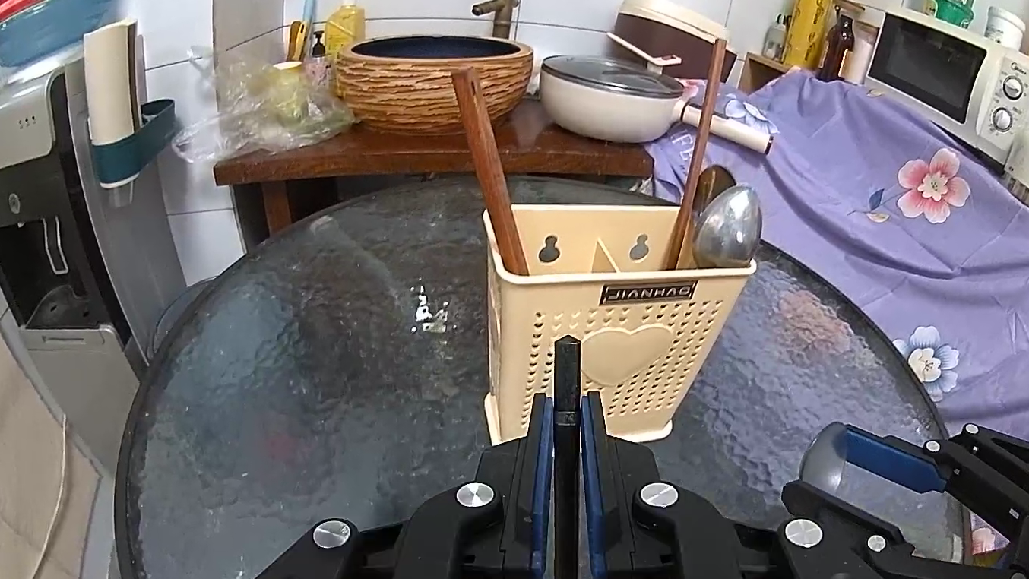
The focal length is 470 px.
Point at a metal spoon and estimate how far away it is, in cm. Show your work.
Pixel: (728, 231)
Edge pixels: (727, 189), (727, 267)
Apparent span = 267 - 189 = 78 px
Physical span ~ 4.3 cm
Depth = focal length * physical span / apparent span = 470 * 4.3 / 78 = 25.9 cm
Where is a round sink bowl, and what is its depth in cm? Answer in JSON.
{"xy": [394, 83], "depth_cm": 66.2}
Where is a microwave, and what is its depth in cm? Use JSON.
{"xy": [926, 63], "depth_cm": 73.0}
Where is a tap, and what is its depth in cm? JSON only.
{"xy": [504, 1], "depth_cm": 89.2}
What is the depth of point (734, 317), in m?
0.471
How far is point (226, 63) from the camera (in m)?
0.569
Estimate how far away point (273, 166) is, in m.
0.637
